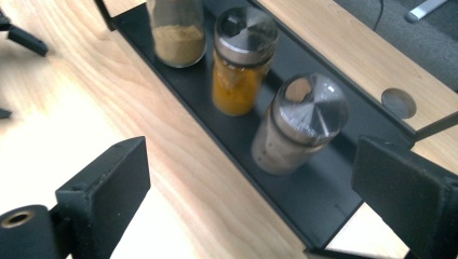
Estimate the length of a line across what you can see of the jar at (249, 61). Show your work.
Physical size: about 5.4 cm
Edges: (213, 59), (271, 63)
Size in the image = sqrt((271 - 213)^2 + (63 - 59)^2) = 58 px
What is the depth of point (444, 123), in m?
0.274
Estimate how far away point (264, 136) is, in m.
0.230
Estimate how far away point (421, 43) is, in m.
1.619
